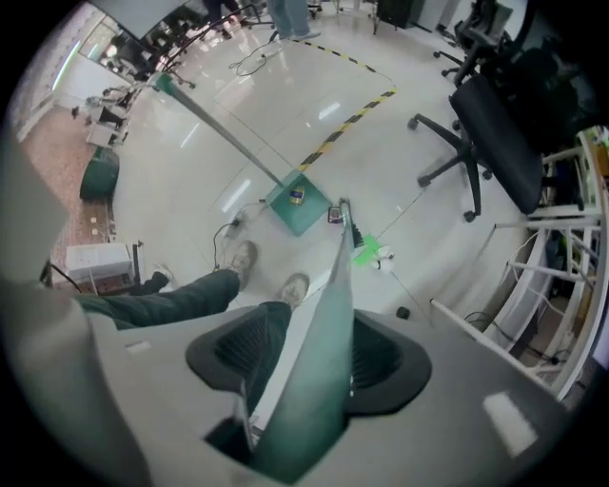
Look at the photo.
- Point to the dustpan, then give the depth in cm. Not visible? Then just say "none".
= <297, 205>, 71.9 cm
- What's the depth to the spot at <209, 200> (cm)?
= 82.2
